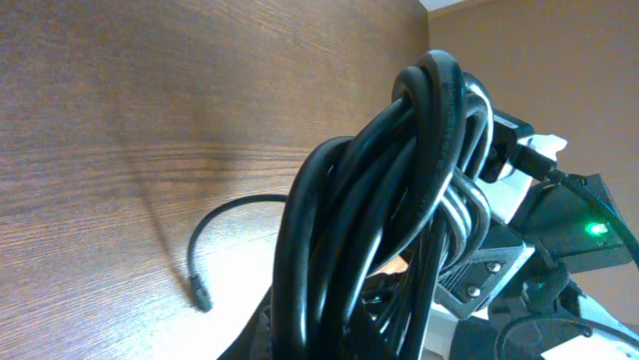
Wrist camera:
Now determine: the spot at (586, 152) or the spot at (264, 71), which is farther from the camera?
(A) the spot at (264, 71)
(B) the spot at (586, 152)
Answer:
B
What is the distance between the camera and the spot at (591, 75)?
(A) 159.0 cm
(B) 76.6 cm
(C) 330.1 cm
Answer:
B
Along the viewing direction, how far away is the spot at (403, 43)?
(A) 17.4 cm
(B) 36.4 cm
(C) 75.9 cm
Answer:
C
Can you tell how far the spot at (361, 318) is from the camera?
(A) 4.4 cm
(B) 6.9 cm
Answer:
B
What's the depth of the spot at (278, 20) in this frame?
(A) 26.0 cm
(B) 40.0 cm
Answer:
B
What is the distance between the camera and the spot at (484, 34)?
(A) 50.2 cm
(B) 86.7 cm
(C) 149.5 cm
(D) 258.0 cm
Answer:
B
How much distance lies between the spot at (361, 318) and the spot at (591, 75), point to point?
(A) 98.6 cm
(B) 62.2 cm
Answer:
A
